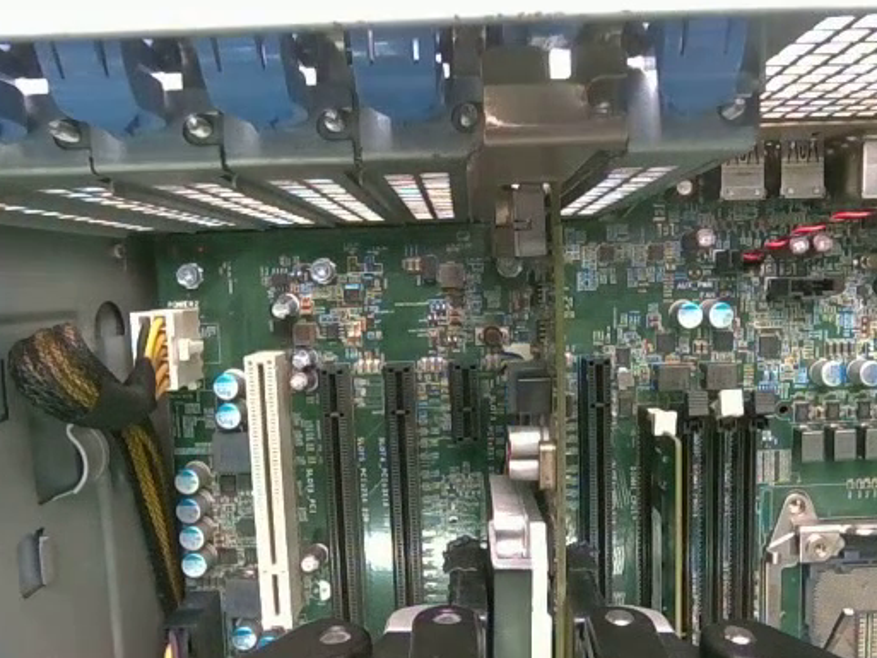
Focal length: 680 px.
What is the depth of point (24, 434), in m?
0.157
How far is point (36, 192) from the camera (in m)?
0.116
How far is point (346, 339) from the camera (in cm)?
21.4
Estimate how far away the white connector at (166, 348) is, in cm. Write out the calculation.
True span ≈ 2.3 cm
Edge pixels: (162, 310), (172, 390)
Span in pixels = √((172 − 162)² + (390 − 310)²) = 81 px
Depth = focal length × true span ÷ span in pixels = 680 × 2.3 ÷ 81 = 19.3 cm
